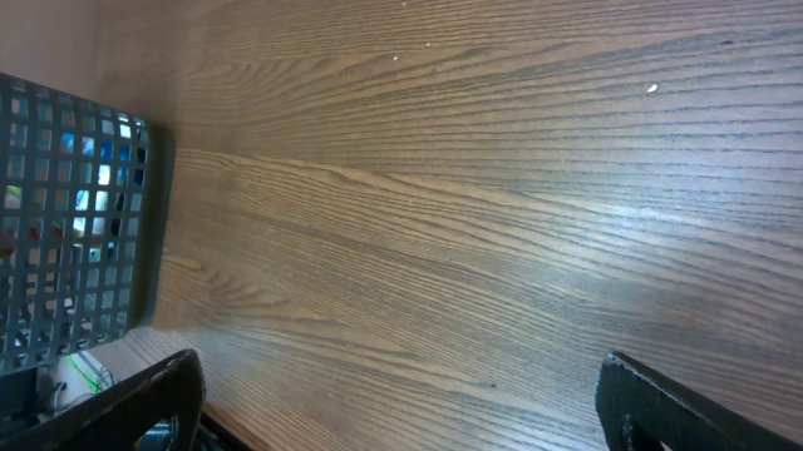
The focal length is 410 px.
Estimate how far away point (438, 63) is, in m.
0.377
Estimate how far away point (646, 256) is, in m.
0.281
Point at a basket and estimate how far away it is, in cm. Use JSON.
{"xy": [84, 154], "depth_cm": 52.9}
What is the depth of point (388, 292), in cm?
40.3
